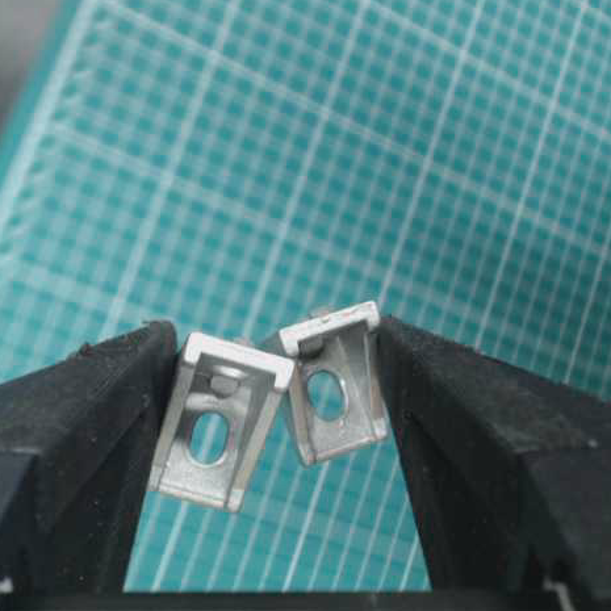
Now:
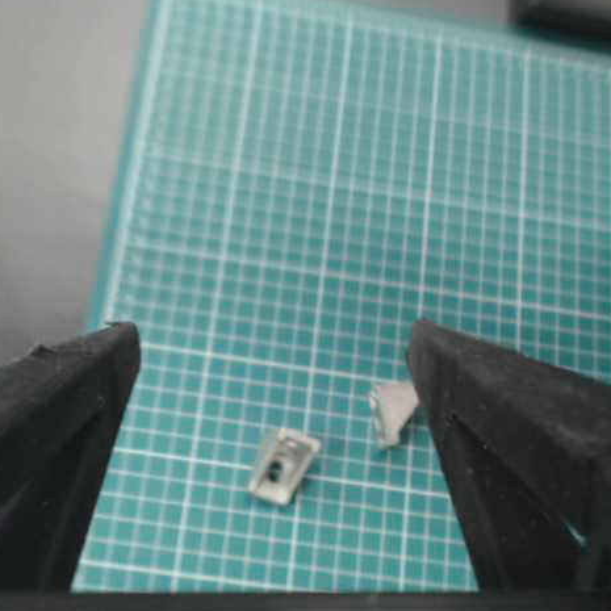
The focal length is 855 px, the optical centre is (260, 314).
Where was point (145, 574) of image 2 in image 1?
hidden
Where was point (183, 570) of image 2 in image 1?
hidden
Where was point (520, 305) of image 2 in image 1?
[520, 213]
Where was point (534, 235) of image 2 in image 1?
[556, 135]
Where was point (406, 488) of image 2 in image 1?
hidden
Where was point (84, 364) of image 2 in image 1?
on the gripper
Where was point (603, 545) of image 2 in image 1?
on the gripper
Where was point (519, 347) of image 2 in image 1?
[505, 259]
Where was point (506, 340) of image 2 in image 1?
[494, 248]
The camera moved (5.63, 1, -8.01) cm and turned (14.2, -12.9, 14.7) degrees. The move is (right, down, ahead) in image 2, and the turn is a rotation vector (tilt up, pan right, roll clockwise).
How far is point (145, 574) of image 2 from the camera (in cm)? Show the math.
In image 1: hidden, so can't triangulate
Depth by eye ≈ 35.2 cm
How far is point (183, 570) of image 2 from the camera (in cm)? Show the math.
In image 1: hidden, so can't triangulate
Depth by eye ≈ 35.4 cm
